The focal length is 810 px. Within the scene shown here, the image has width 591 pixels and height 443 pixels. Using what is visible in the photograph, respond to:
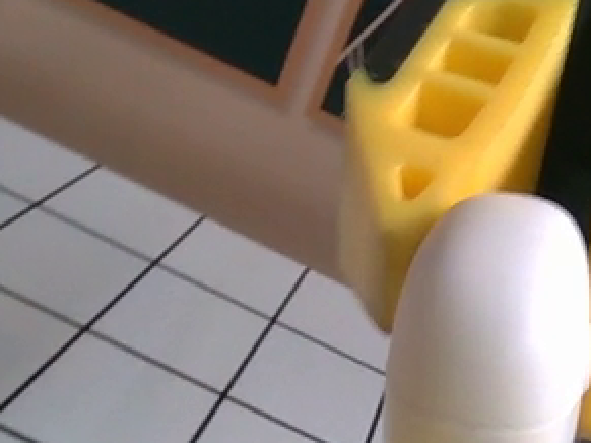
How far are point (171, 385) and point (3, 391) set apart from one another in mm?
99

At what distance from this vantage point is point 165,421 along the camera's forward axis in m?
0.499

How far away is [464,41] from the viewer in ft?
0.409

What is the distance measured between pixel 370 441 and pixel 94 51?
0.435 m

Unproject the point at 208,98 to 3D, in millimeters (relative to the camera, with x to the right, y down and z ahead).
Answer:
(-75, -109, 744)

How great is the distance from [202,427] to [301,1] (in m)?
0.366

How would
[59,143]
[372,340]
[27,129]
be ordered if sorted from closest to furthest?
[372,340] < [27,129] < [59,143]

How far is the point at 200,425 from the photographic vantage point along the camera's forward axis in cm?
50.6

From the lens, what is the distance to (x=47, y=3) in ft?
2.476

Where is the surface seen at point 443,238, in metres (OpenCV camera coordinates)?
(0.016, 0.002, 0.083)

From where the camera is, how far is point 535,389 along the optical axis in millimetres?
75

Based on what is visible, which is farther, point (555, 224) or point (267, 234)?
point (267, 234)

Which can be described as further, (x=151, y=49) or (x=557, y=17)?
(x=151, y=49)

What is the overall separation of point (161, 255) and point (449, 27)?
21.12 inches

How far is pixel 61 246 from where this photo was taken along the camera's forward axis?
61.4 centimetres

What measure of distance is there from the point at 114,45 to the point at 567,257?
71.4 cm

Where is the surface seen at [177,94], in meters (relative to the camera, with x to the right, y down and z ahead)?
(-0.102, -0.113, 0.752)

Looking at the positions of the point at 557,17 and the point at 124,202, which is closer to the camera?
the point at 557,17

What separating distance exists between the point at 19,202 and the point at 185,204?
0.583 ft

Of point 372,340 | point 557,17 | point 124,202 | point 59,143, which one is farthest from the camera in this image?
point 59,143

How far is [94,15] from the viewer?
2.447 feet

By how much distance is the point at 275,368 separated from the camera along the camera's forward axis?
57.4 centimetres

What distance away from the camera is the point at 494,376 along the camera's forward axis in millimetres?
75
